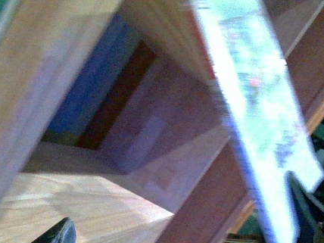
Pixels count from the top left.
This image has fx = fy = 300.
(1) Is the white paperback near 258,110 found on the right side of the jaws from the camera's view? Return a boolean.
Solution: True
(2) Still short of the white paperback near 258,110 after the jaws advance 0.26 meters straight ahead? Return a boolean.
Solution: False
